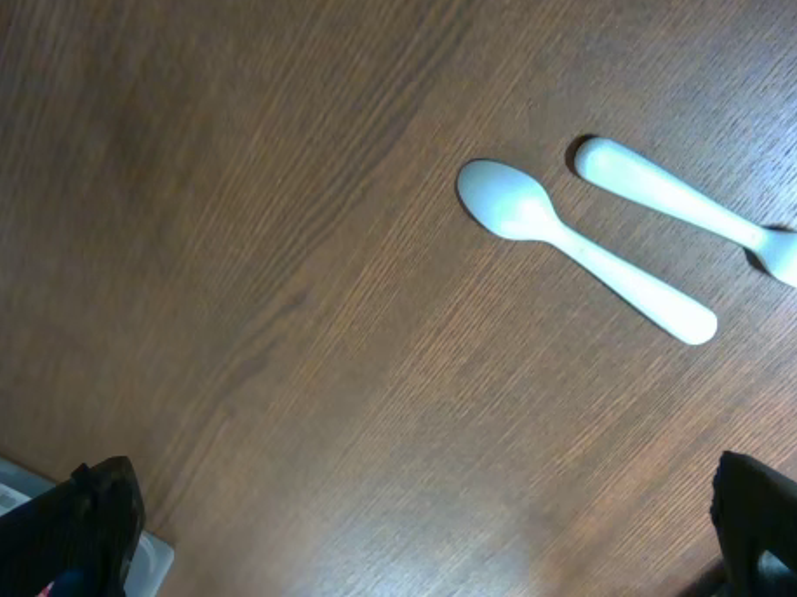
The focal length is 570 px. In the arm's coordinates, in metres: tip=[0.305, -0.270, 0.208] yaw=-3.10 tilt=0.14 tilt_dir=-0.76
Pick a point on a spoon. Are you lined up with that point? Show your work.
Spoon: pixel (505, 197)
Going straight down, the gripper lands at: (455, 216)
Offset right in the picture ≈ 0.025 m
Offset up in the picture ≈ 0.012 m
Picture right, in the arm's axes = (cos(yaw), sin(yaw)) = (cos(-3.10), sin(-3.10)) = (-0.999, -0.042)
Picture up, in the arm's axes = (-sin(yaw), cos(yaw)) = (0.042, -0.999)
Move = offset right · picture right + offset up · picture up = 0.025 · (-0.999, -0.042) + 0.012 · (0.042, -0.999) = (-0.024, -0.013) m
New position = tip + move = (0.305, -0.270) + (-0.024, -0.013) = (0.281, -0.283) m
Distance to move = √((-0.024)² + (-0.013)²) = 0.027 m
Lined up (within 0.02 m)? 0.027 ≥ 0.02, so no
